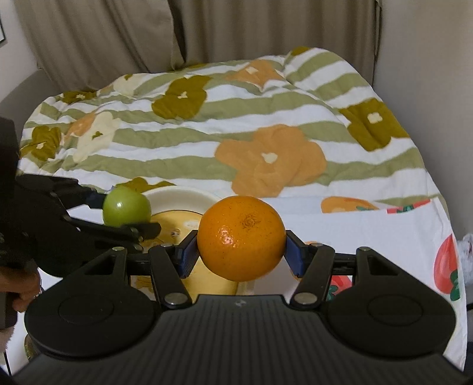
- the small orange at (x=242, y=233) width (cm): 5.0
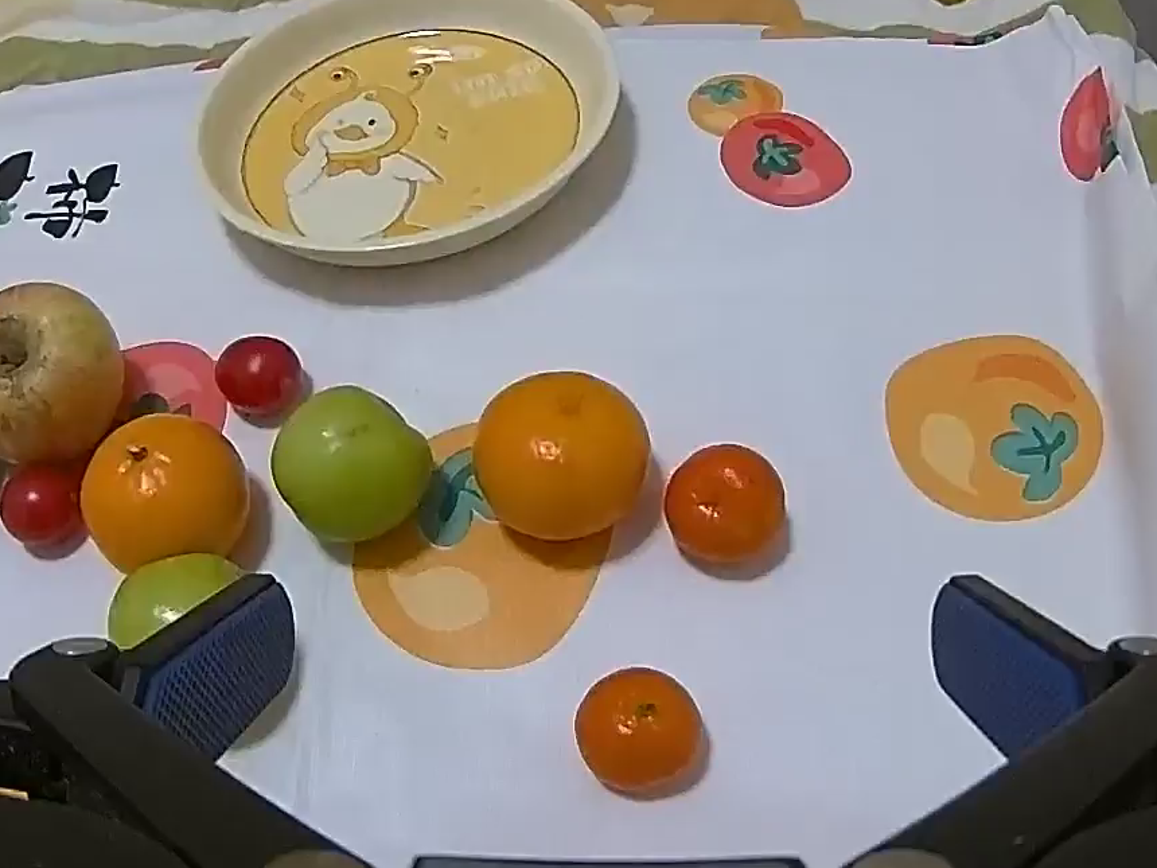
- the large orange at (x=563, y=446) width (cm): 5.8
